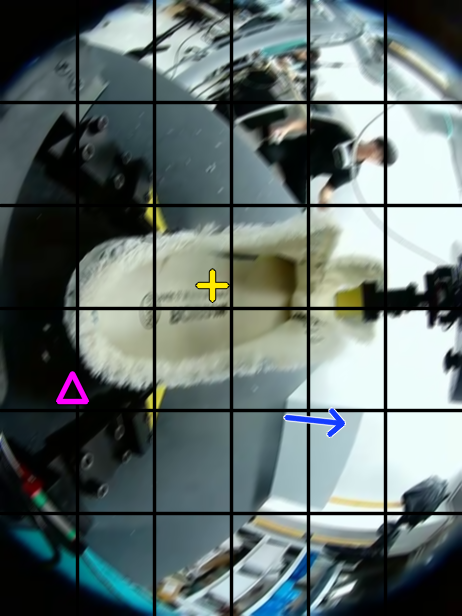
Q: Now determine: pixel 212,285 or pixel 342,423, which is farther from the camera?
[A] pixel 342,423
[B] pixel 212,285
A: A
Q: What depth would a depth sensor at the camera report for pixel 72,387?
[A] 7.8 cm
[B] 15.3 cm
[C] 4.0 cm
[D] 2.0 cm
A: A
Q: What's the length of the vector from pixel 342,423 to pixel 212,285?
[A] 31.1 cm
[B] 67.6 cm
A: A
